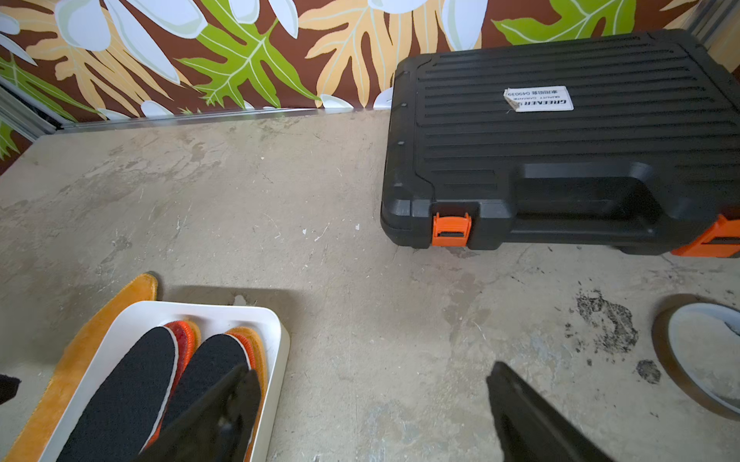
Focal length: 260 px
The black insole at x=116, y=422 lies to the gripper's left.
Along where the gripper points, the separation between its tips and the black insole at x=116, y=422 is 2.8 in.
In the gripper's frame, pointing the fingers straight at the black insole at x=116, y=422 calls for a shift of 8.9 in to the left and 6.2 in down.
